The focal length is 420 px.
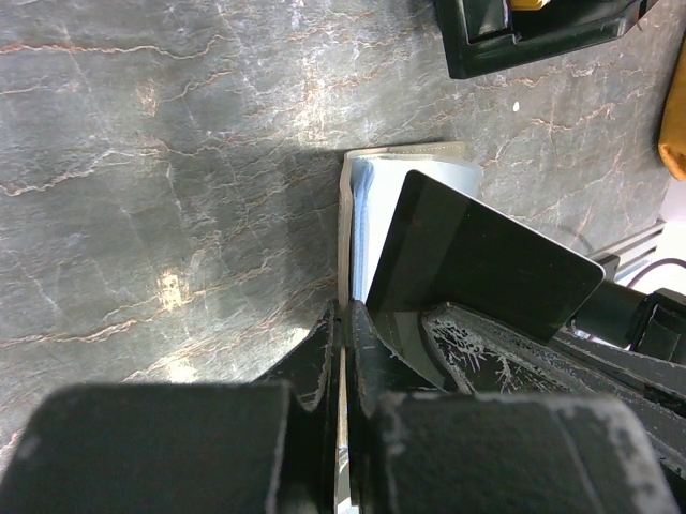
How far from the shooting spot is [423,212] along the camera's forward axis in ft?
0.383

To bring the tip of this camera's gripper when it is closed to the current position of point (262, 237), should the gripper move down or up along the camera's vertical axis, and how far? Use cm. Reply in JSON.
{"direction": "up", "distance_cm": 2.9}

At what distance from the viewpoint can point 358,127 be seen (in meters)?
0.197

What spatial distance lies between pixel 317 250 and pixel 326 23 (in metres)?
0.099

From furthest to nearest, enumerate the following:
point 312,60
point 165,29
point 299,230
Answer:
point 299,230 > point 312,60 > point 165,29

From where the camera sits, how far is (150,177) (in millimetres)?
145

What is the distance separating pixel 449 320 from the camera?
12.2cm

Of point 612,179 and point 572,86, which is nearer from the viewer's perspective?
point 572,86

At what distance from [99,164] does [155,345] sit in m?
0.074

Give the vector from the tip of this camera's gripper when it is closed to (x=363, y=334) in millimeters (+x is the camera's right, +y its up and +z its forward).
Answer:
(6, 0, -39)

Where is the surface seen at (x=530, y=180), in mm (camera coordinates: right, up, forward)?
(139, 60, 321)

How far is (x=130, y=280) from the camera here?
0.153 metres

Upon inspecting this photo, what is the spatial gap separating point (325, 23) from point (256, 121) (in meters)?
0.049

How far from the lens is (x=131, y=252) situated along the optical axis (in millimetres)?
149

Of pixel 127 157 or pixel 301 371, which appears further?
pixel 127 157

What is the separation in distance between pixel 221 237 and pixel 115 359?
6.1cm

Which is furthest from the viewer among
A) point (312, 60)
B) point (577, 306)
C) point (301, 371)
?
point (312, 60)

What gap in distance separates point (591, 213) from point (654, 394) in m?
0.381

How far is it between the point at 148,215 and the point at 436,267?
102 mm

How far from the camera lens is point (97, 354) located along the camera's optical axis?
0.505ft

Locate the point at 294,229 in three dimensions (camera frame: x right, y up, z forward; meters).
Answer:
(-0.025, 0.013, 0.193)

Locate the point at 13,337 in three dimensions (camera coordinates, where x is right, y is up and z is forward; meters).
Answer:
(-0.109, -0.026, 0.135)

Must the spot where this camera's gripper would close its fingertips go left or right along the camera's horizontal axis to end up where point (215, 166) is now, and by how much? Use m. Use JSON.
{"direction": "left", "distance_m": 0.048}

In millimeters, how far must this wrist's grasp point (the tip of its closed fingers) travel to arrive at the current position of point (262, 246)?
56

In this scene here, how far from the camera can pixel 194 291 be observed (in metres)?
0.171

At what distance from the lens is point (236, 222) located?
17.3 centimetres

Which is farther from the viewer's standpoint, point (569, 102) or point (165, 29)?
point (569, 102)
